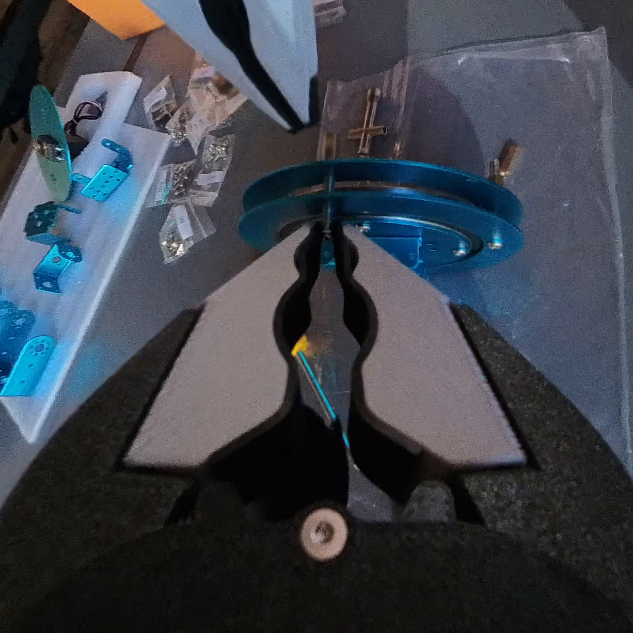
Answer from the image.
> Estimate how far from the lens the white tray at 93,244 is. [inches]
About 16 in.
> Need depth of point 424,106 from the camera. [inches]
About 10 in from the camera.
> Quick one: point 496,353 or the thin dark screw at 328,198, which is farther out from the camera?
That's the thin dark screw at 328,198.
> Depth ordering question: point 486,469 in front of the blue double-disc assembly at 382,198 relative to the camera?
Yes
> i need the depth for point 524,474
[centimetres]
Roughly 6 cm from the viewpoint.
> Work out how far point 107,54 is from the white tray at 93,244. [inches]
Best guess: 10 in.
